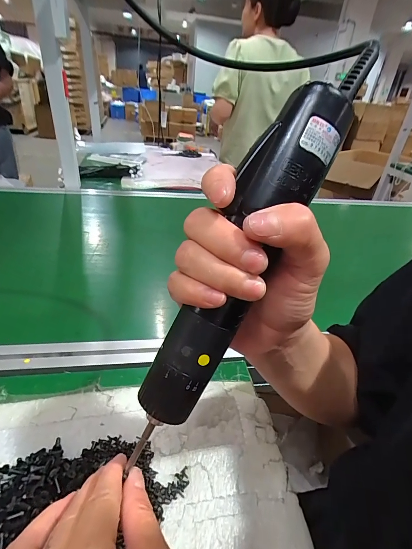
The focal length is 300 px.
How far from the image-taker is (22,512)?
0.217m

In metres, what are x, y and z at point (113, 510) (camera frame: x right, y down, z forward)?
(-0.047, 0.120, 0.149)

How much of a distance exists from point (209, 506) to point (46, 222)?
2.619 feet

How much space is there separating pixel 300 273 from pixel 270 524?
0.727ft

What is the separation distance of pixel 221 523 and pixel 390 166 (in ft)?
7.326

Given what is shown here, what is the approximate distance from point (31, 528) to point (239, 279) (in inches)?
6.94

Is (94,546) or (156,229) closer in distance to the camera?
(94,546)

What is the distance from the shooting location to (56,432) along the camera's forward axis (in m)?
0.285

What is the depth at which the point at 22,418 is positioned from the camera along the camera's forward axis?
29.6 cm

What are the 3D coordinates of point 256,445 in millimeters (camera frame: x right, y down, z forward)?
(50, 171, 294)

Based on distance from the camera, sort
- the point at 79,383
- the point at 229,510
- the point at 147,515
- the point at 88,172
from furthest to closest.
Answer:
the point at 88,172
the point at 79,383
the point at 229,510
the point at 147,515

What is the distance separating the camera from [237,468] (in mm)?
272

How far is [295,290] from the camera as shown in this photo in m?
0.161

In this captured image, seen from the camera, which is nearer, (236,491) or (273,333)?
(273,333)

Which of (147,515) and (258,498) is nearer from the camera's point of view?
(147,515)

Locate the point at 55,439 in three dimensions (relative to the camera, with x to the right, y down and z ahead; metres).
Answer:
(-0.142, 0.156, 0.279)

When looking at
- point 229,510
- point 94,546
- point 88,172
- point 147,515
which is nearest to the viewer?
point 94,546

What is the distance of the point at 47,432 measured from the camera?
0.934 feet

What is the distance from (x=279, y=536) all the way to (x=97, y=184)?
98.5 cm

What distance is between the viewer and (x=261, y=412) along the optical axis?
1.064 ft

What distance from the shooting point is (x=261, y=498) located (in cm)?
25.5

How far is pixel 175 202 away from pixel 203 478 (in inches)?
30.39

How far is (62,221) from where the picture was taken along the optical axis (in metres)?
0.835
